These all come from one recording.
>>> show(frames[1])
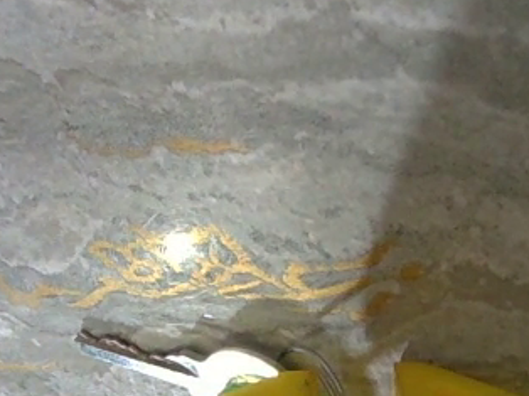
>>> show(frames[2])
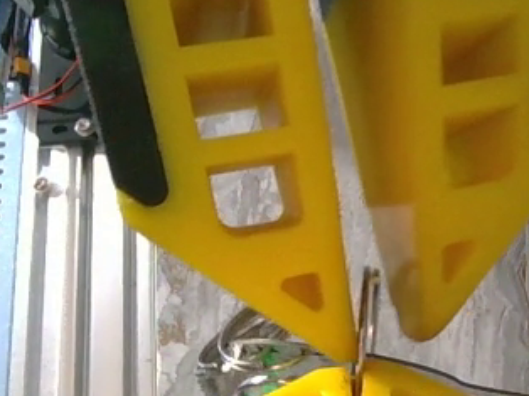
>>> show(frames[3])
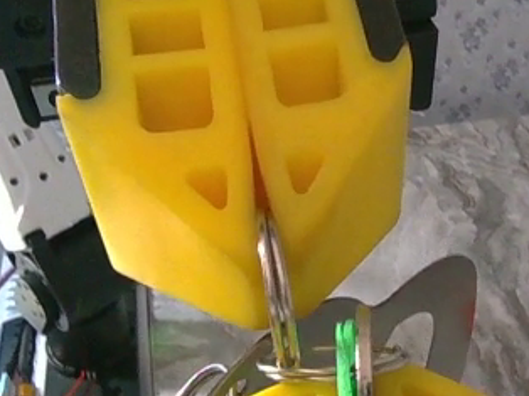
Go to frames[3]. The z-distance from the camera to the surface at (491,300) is 605 mm.
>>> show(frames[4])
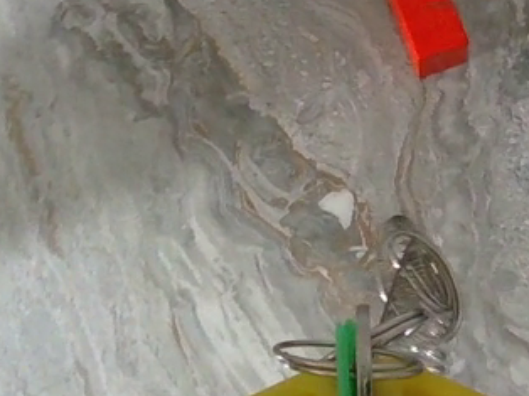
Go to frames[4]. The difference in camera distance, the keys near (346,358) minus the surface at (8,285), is -325 mm.
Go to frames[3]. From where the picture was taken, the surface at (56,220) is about 469 mm away.
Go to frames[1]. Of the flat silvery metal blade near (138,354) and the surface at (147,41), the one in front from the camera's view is the surface at (147,41).
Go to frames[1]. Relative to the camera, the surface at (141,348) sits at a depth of 114 mm.
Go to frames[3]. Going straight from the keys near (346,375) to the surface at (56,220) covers 420 mm.
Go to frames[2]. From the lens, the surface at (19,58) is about 516 mm away.
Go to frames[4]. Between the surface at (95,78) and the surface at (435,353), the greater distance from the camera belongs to the surface at (95,78).
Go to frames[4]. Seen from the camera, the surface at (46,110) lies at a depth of 421 mm.
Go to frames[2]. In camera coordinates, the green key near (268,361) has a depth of 442 mm.
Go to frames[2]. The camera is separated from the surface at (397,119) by 89 mm.
